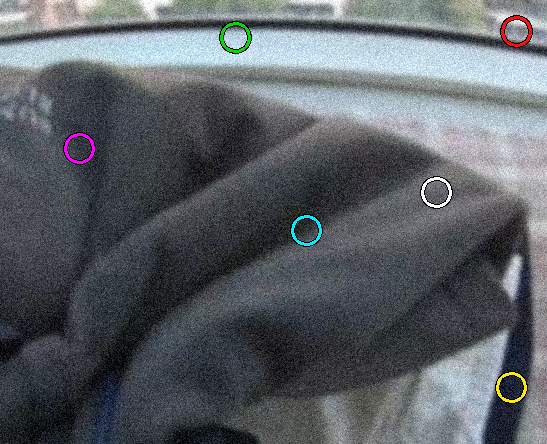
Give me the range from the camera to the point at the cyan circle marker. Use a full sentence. From the lens, the point at the cyan circle marker is about 119 mm away.
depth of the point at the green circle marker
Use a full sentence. The point at the green circle marker appears at a camera distance of 374 mm.
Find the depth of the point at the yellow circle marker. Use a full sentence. The z-distance from the camera to the point at the yellow circle marker is 226 mm.
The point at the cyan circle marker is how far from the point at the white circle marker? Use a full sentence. The direct distance between the point at the white circle marker and the point at the cyan circle marker works out to 35 mm.
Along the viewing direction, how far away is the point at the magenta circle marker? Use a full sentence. The distance from the camera to the point at the magenta circle marker is 128 mm.
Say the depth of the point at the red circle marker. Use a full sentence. Along the camera's viewing axis, the point at the red circle marker is 338 mm out.
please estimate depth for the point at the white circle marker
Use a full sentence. In this image, the depth of the point at the white circle marker is roughly 125 mm.
